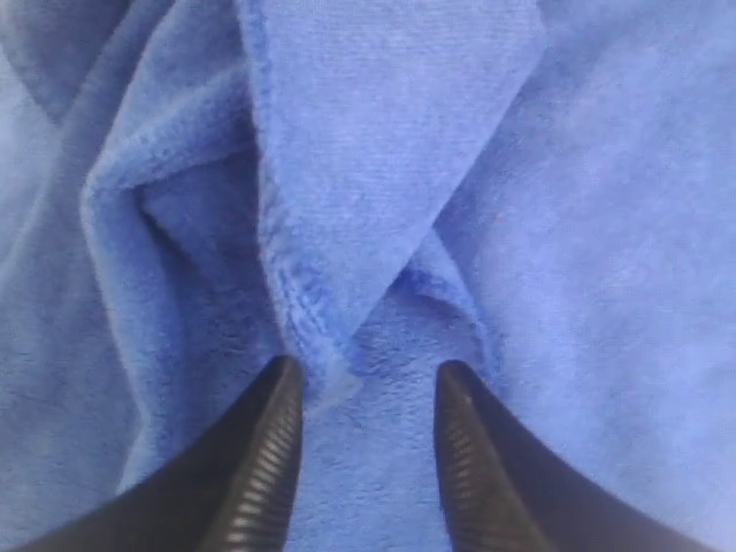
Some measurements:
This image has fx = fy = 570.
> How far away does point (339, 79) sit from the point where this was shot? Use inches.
4.6
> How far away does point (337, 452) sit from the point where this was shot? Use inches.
6.0
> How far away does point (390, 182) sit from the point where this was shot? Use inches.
4.9
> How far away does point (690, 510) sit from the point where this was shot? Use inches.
5.0
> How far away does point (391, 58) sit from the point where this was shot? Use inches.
4.6
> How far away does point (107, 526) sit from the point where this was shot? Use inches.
2.4
